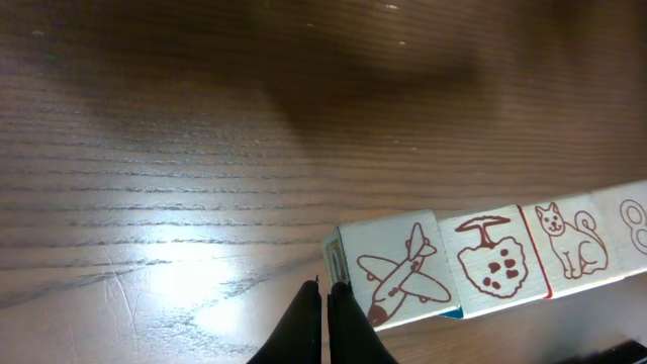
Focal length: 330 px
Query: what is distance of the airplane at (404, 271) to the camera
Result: It's about 8.9 cm away.
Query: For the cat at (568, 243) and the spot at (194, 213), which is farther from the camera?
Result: The spot at (194, 213), I'd say.
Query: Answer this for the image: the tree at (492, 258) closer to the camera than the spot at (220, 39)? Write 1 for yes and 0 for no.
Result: 1
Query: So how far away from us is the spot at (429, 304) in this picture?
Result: 8.9 cm.
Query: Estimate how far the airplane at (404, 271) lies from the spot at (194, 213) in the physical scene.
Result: Best guess: 10.5 cm.
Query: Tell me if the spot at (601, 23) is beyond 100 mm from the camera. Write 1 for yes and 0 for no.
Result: 1
